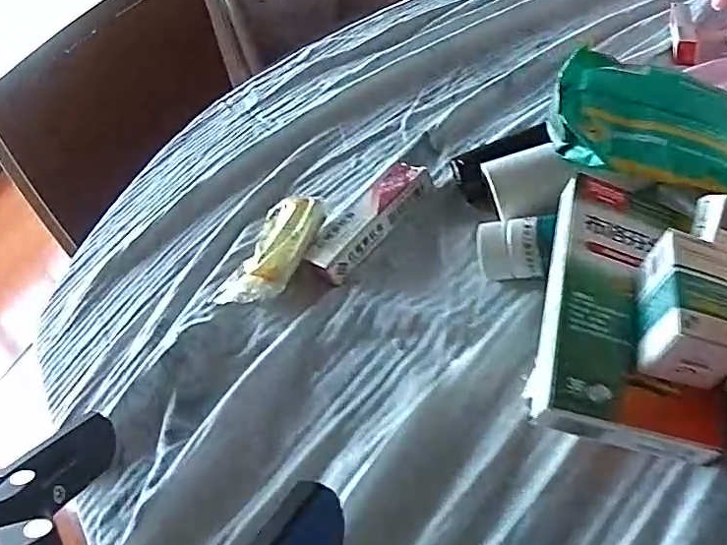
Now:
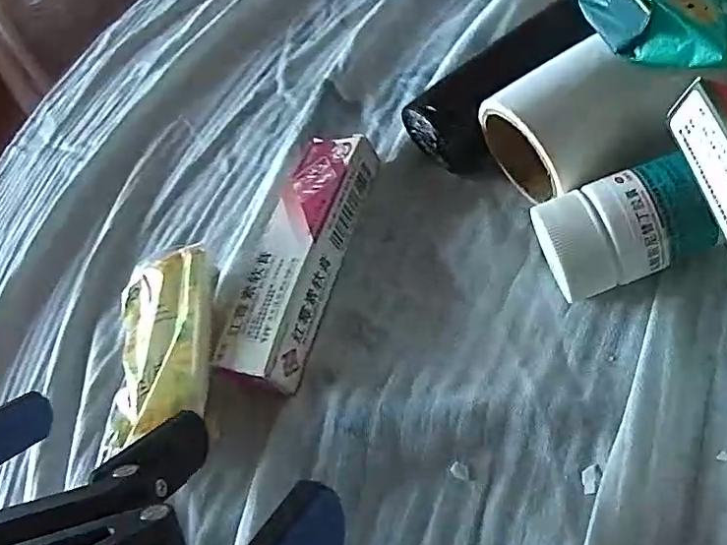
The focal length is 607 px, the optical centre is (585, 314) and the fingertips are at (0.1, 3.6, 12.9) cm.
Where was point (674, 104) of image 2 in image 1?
[566, 185]
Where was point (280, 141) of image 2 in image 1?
[389, 159]
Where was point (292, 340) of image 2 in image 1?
[347, 258]
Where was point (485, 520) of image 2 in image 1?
[396, 369]
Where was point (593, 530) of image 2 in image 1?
[436, 385]
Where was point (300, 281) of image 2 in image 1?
[362, 230]
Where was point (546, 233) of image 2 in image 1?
[479, 237]
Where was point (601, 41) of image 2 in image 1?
[553, 144]
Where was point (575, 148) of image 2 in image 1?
[517, 200]
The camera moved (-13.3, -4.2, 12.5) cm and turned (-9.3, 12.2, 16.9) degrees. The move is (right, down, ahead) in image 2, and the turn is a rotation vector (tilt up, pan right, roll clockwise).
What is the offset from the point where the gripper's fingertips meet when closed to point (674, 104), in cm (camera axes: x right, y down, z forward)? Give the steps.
Match in image 1: (566, 185)
Lens distortion: small
With the camera's turn undone = (566, 185) rotated by (9.3, -12.2, -16.9) degrees = (375, 104)
Disparity in x = 375 − 674 = -299 px
Pixels from centre = 375 − 585 = -210 px
Depth = (focal length × move right − pixels from centre × move ahead) ÷ disparity = (607 × (-13.3) − (-210) × 12.5) ÷ (-299) = (-8073.1 − (-2625)) ÷ (-299) = -5448.1 ÷ (-299) = 18.2 cm
Right of the camera ≈ 2.8 cm
Down from the camera ≈ -6.6 cm
From the fingertips = (right, down, depth) − fingertips = (2.8, -6.6, 18.2) − (0.1, 3.6, 12.9) = (2.7, -10.2, 5.3) cm
Is that point where the fingertips would close? no
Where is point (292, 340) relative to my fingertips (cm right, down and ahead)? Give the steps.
Match in image 1: (347, 258)
Lens distortion: large, but it has little effect on this depth
With the camera's turn undone = (347, 258) rotated by (9.3, -12.2, -16.9) degrees = (153, 248)
Disparity in x = 153 − 292 = -139 px
Pixels from centre = 153 − 585 = -432 px
Depth = (focal length × move right − pixels from centre × move ahead) ÷ disparity = (607 × (-13.3) − (-432) × 12.5) ÷ (-139) = (-8073.1 − (-5400)) ÷ (-139) = -2673.1 ÷ (-139) = 19.2 cm
Right of the camera ≈ -10.1 cm
Down from the camera ≈ 0.9 cm
From the fingertips = (right, down, depth) − fingertips = (-10.1, 0.9, 19.2) − (0.1, 3.6, 12.9) = (-10.2, -2.7, 6.3) cm
Is that point where the fingertips would close? no
